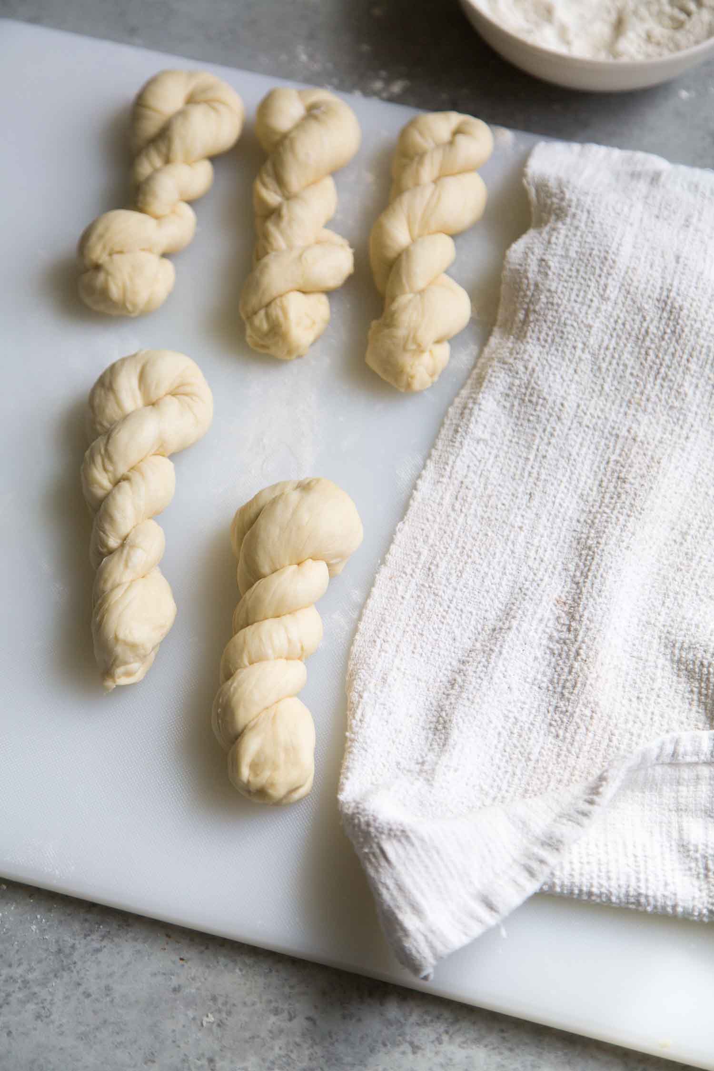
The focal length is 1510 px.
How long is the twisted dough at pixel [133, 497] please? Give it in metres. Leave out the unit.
0.135
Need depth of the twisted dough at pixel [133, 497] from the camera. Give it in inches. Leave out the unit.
23.1
